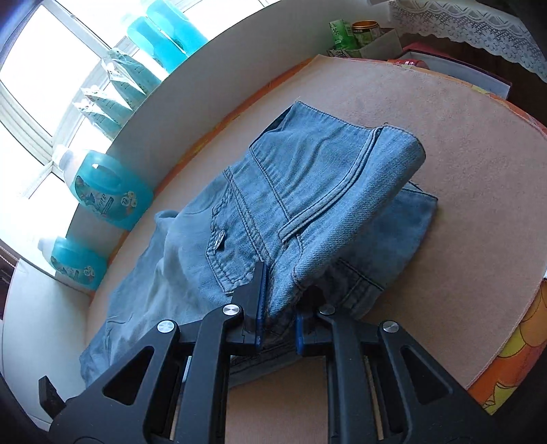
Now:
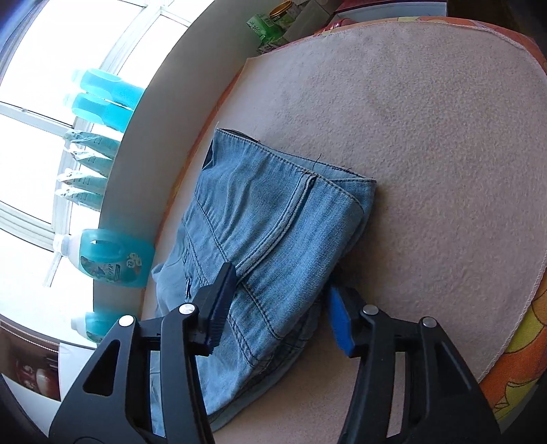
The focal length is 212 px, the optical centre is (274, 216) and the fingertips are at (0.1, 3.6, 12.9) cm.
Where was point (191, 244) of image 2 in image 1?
[241, 196]
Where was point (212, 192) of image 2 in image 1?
[276, 149]
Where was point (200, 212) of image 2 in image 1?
[257, 168]
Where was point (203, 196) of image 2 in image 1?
[264, 152]
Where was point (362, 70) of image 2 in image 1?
[436, 114]
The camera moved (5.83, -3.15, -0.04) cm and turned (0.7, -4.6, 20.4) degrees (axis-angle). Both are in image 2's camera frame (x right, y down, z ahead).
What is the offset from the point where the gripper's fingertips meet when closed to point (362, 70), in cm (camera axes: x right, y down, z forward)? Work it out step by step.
Same point in image 1: (436, 114)
Lens distortion: too large to triangulate
Depth by eye ≈ 14.7 cm
Right of the camera ≈ 8.1 cm
Down from the camera ≈ -13.4 cm
From the fingertips = (right, down, depth) − fingertips = (8.1, -13.4, 14.7) − (0.1, 3.6, 12.9) = (8.0, -17.0, 1.8) cm
Between the fingers? no
